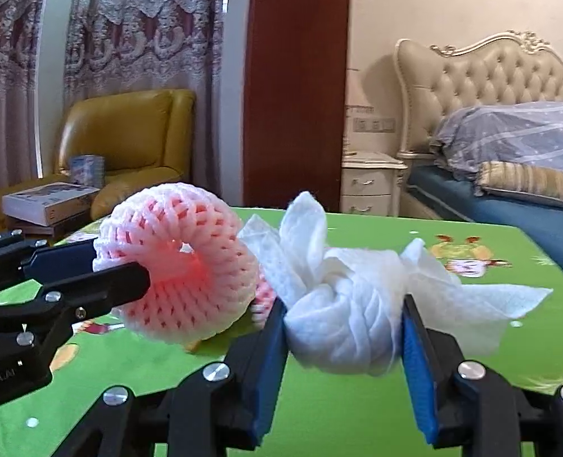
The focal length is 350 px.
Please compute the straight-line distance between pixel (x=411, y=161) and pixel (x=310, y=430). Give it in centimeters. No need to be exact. ~199 cm
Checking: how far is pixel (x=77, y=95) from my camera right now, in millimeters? 1841 mm, roughly.
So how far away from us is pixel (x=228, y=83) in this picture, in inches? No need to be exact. Somewhere near 63 in.
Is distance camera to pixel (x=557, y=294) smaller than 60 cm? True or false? true
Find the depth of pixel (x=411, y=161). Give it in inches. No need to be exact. The camera is 77 in from pixel (x=411, y=161).
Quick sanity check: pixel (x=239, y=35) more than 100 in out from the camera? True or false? false
